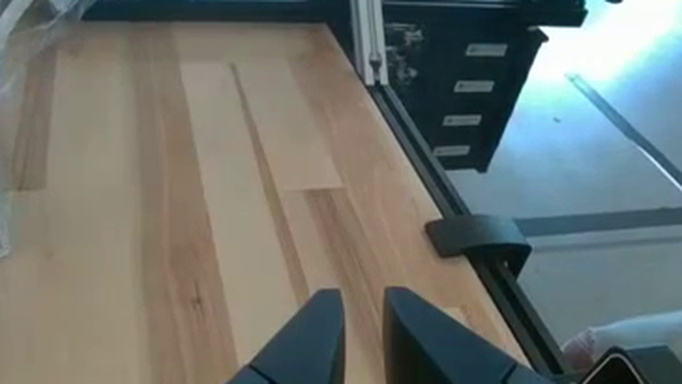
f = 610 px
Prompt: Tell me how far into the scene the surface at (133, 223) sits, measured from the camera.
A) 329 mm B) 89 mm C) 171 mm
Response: A) 329 mm

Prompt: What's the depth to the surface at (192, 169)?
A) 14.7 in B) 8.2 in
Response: A) 14.7 in

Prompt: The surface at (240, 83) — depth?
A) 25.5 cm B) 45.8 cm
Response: B) 45.8 cm

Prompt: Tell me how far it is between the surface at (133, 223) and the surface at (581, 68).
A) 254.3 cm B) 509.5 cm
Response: A) 254.3 cm

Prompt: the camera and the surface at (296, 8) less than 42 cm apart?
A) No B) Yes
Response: A) No

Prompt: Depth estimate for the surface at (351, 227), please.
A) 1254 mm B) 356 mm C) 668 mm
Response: B) 356 mm

